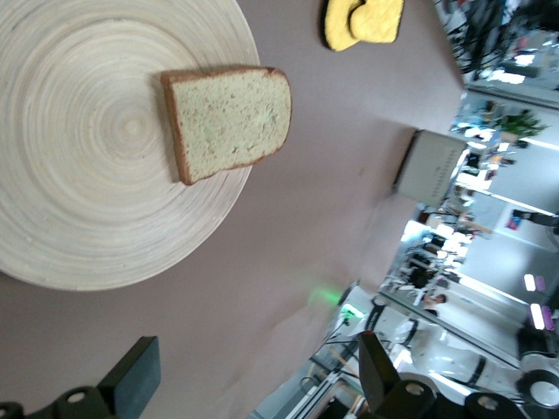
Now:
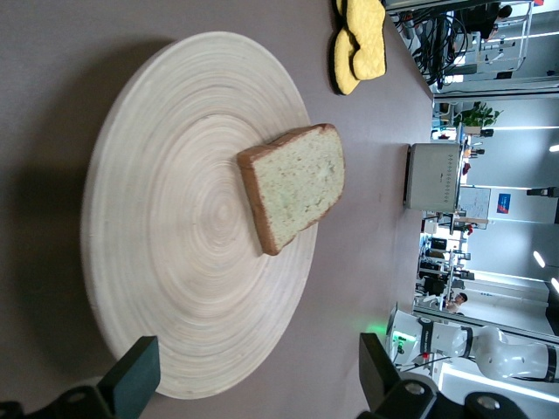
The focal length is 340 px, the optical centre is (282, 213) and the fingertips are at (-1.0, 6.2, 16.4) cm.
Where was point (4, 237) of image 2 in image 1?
out of view
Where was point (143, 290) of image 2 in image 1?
[1, 171]
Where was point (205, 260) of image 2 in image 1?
[100, 167]
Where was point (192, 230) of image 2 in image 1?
[87, 133]
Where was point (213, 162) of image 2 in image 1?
[127, 72]
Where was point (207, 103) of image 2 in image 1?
[122, 4]
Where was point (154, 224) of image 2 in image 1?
[29, 111]
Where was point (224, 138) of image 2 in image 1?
[146, 50]
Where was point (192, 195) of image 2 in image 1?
[92, 97]
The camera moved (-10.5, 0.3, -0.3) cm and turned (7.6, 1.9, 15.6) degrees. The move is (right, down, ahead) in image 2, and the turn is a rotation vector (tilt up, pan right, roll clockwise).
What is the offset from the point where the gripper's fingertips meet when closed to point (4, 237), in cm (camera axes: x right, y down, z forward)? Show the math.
In image 1: out of view, so can't triangulate
Estimated depth ≈ 17.4 cm
Right of the camera ≈ -14.4 cm
Down from the camera ≈ 1.3 cm
Offset = (right, down, depth) - fingertips = (-14.4, 1.3, 17.4) - (-1.0, 6.2, 16.4) = (-13.4, -4.9, 1.0) cm
Is that point where the fingertips would close? no
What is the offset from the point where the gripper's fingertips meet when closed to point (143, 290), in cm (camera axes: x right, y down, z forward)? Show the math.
In image 1: (1, 171)
Lens distortion: small
Corrected for the turn = (1, 171) rotated by (-7.6, -1.9, -15.6) degrees = (-15, 297)
Parallax in x = -15 - 143 = -158 px
Pixels from centre = -15 - 282 = -297 px
Depth = (focal length * move right - pixels from centre * move ahead) / parallax = (340 * (-10.5) - (-297) * (-0.3)) / (-158) = (-3570 - 89.1) / (-158) = -3659.1 / (-158) = 23.2 cm
Right of the camera = (x - centre x) * depth / focal length = (143 - 282) * 23.2 / 340 = -9.5 cm
Down from the camera = (y - centre y) * depth / focal length = (290 - 213) * 23.2 / 340 = 5.3 cm
Offset = (right, down, depth) - fingertips = (-9.5, 5.3, 23.2) - (-1.0, 6.2, 16.4) = (-8.5, -0.9, 6.8) cm
Is that point where the fingertips would close? no
